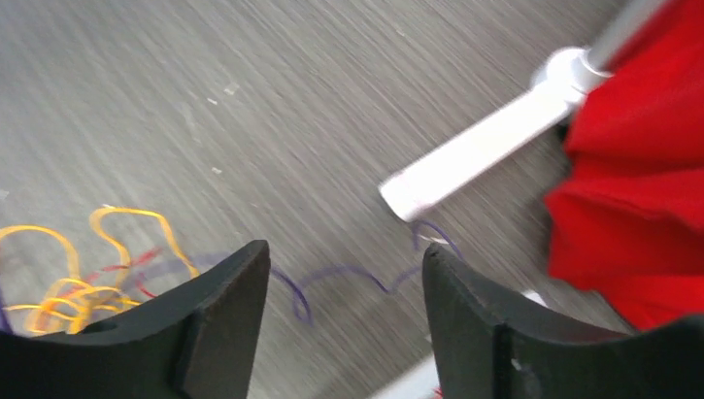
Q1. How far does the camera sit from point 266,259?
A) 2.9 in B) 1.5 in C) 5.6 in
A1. C) 5.6 in

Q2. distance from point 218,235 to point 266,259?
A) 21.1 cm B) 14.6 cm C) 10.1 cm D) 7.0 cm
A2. B) 14.6 cm

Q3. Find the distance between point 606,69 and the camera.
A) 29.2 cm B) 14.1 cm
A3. A) 29.2 cm

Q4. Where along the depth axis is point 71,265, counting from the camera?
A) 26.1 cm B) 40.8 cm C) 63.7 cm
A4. A) 26.1 cm

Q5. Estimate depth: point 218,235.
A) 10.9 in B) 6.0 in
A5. A) 10.9 in

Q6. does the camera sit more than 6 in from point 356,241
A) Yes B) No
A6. A) Yes

